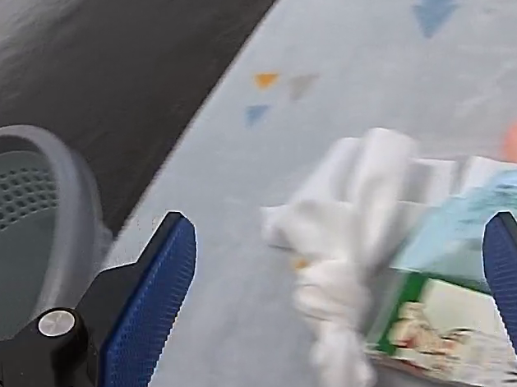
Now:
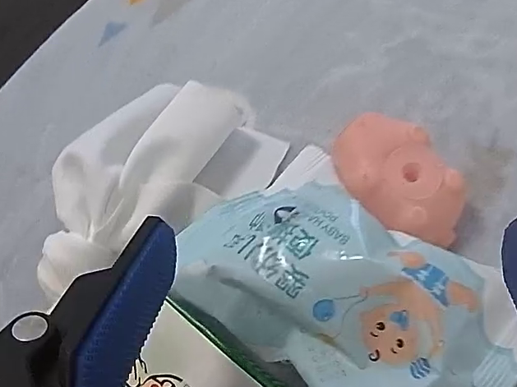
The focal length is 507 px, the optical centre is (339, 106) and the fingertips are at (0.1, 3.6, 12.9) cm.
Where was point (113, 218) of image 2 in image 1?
[356, 241]
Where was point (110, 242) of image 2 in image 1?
[362, 258]
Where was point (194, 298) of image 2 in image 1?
[455, 271]
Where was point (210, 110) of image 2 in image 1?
[397, 147]
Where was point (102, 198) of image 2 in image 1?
[345, 227]
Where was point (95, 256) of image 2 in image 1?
[357, 270]
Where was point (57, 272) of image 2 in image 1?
[326, 292]
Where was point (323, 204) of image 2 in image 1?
out of view
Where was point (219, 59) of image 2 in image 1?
[370, 115]
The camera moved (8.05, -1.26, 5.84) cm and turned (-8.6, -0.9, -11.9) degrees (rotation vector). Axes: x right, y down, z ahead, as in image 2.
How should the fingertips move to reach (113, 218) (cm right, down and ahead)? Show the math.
Match in image 1: (356, 241)
Lens distortion: too large to triangulate
Depth by eye ≈ 15.8 cm
Right of the camera ≈ -7.7 cm
Down from the camera ≈ 3.9 cm
From the fingertips = (right, down, depth) - fingertips = (-7.7, 3.9, 15.8) - (0.1, 3.6, 12.9) = (-7.8, 0.3, 2.9) cm
Between the fingers? no
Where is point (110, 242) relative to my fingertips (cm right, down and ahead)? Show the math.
Match in image 1: (362, 258)
Lens distortion: too large to triangulate
Depth by eye ≈ 15.4 cm
Right of the camera ≈ -7.7 cm
Down from the camera ≈ 4.6 cm
From the fingertips = (right, down, depth) - fingertips = (-7.7, 4.6, 15.4) - (0.1, 3.6, 12.9) = (-7.8, 1.0, 2.5) cm
Between the fingers? no
